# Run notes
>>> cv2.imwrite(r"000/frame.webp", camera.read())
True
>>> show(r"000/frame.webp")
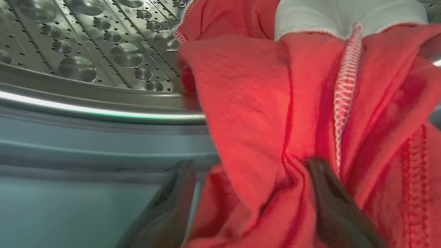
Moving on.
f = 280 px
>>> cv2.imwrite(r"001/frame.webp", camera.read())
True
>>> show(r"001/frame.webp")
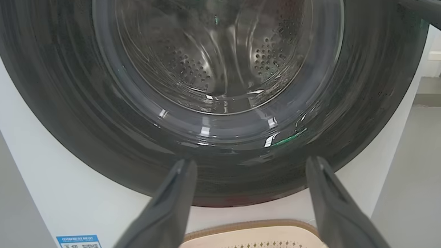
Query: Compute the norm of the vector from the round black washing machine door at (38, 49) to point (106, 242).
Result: 35.7 centimetres
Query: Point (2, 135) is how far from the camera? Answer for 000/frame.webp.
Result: 11.0 centimetres
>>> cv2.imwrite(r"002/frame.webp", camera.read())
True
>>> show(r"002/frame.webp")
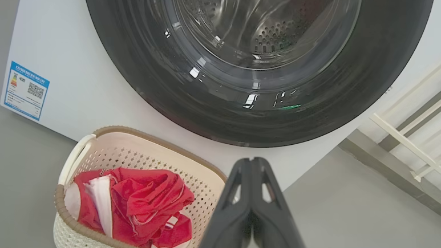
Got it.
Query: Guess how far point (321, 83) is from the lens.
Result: 46.4 centimetres
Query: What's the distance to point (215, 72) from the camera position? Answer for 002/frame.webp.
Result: 53.2 centimetres
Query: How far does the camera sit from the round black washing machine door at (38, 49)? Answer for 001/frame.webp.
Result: 33.8 centimetres
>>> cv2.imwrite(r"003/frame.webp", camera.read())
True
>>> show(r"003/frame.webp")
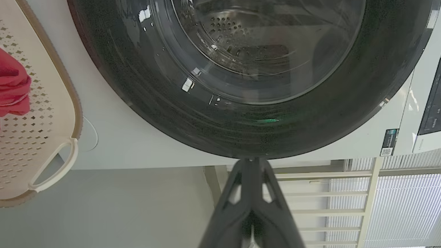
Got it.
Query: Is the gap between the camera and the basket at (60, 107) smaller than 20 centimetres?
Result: nope
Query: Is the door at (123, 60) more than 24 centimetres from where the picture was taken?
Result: yep
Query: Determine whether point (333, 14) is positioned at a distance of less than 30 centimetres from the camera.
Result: nope
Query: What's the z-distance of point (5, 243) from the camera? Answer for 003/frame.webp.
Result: 53.7 centimetres
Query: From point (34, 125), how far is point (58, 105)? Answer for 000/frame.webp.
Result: 1.1 centimetres
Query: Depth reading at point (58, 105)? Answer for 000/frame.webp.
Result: 12.2 centimetres
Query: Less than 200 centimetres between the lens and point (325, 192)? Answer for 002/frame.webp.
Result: yep
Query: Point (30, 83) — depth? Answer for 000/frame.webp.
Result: 12.5 centimetres
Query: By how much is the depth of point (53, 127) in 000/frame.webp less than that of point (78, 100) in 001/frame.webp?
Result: 25.2 centimetres
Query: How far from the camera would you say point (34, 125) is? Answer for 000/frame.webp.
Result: 11.6 centimetres
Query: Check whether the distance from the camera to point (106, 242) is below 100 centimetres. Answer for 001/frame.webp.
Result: yep
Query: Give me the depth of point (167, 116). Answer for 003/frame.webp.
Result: 48.4 centimetres
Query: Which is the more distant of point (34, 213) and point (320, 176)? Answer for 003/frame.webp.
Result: point (320, 176)
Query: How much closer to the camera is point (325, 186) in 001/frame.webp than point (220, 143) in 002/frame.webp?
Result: 51.7 centimetres
